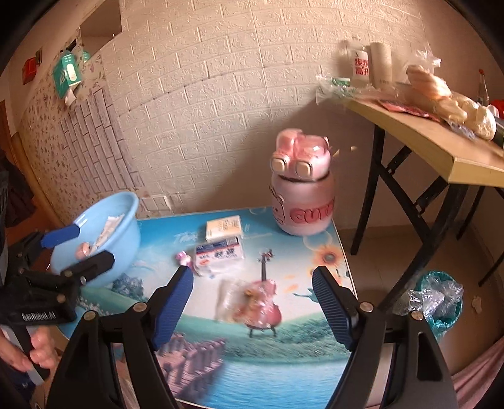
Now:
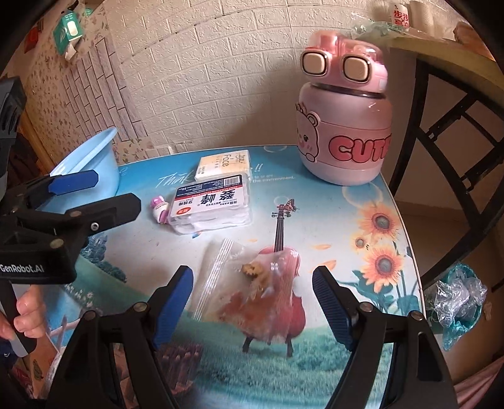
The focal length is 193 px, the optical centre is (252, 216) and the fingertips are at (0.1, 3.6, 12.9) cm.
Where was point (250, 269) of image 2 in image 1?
[248, 292]
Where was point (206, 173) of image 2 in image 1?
[213, 235]
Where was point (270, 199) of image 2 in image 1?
[256, 250]
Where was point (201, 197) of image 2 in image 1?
[214, 253]
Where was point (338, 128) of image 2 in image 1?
[295, 204]
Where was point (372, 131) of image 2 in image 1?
[317, 202]
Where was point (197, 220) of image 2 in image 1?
[213, 267]
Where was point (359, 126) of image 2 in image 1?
[308, 201]
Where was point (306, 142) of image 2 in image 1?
[276, 212]
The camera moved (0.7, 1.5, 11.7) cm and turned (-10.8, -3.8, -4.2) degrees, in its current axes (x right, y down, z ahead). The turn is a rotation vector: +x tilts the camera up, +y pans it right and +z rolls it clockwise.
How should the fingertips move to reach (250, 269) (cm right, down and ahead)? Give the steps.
In image 1: (248, 292)
Lens distortion: too large to triangulate
Depth ≈ 13.9 cm
Right of the camera = (x − centre x) × depth / focal length = (250 − 252) × 13.9 / 193 = -0.1 cm
Down from the camera = (y − centre y) × depth / focal length = (269 − 216) × 13.9 / 193 = 3.8 cm
Offset = (right, down, depth) − fingertips = (-0.1, 3.8, 13.9) − (0.1, 3.6, 12.9) = (-0.2, 0.2, 1.0) cm
If I closed now, would that point be between the fingertips? maybe
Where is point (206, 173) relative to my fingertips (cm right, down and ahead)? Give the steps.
In image 1: (213, 235)
Lens distortion: too large to triangulate
Depth ≈ 20.8 cm
Right of the camera ≈ -5.1 cm
Down from the camera ≈ -4.7 cm
Offset = (right, down, depth) − fingertips = (-5.1, -4.7, 20.8) − (0.1, 3.6, 12.9) = (-5.2, -8.3, 7.9) cm
If I closed now, would that point be between the fingertips? no
